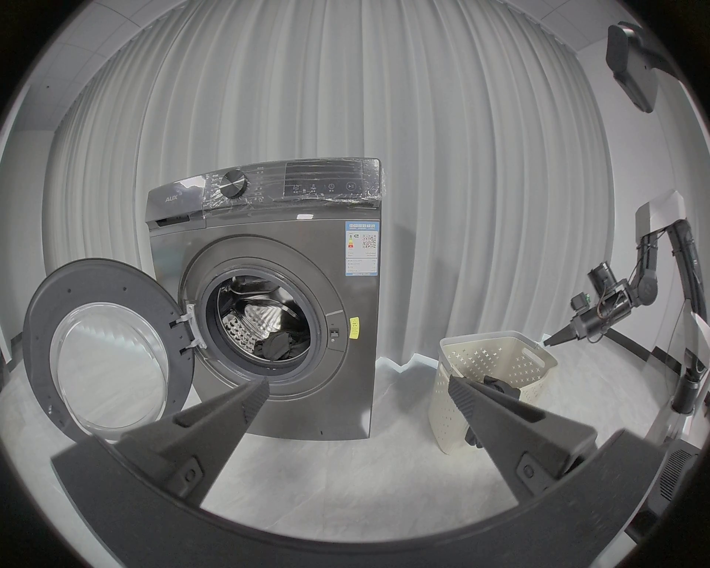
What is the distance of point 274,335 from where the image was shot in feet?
1.77

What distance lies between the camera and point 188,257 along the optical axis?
362 mm

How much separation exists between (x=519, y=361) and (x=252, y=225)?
95.6 cm

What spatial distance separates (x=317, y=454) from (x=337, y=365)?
0.38 m

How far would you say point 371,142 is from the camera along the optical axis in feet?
2.17

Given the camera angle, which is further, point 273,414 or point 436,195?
point 436,195

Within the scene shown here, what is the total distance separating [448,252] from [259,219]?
0.77 metres

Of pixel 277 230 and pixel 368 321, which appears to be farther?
pixel 368 321

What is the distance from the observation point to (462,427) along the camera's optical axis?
1.384ft

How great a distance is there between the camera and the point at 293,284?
39.9 centimetres

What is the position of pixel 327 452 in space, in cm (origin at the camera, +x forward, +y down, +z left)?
(51.7, 57.4, 9.5)

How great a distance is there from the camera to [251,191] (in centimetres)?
32.8

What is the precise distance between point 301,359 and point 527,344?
2.549 feet

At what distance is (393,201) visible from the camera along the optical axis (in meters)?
0.79

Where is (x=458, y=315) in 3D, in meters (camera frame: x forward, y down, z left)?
(0.886, 0.162, -0.517)

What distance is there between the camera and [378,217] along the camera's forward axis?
1.192 feet

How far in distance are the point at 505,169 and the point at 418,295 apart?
2.497 ft

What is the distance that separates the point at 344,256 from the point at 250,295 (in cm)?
52.4

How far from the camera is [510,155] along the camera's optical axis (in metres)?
0.66

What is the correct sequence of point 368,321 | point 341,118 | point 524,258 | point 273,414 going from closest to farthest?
point 368,321 → point 273,414 → point 341,118 → point 524,258

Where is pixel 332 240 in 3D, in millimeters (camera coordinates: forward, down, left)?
(370, -85, 45)

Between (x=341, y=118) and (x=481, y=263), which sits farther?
(x=481, y=263)

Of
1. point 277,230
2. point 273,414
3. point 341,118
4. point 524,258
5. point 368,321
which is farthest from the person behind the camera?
point 524,258
